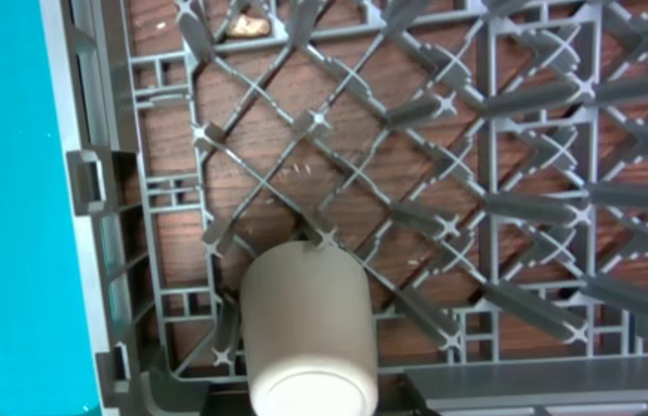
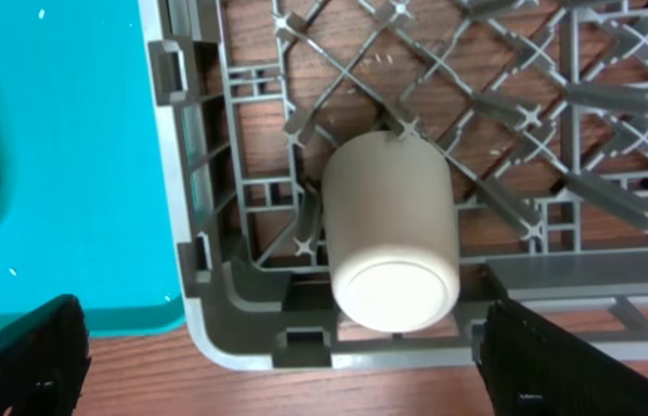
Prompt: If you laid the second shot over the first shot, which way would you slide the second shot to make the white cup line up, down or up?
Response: down

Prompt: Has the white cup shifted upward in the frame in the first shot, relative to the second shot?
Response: no

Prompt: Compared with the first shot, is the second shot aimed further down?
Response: yes

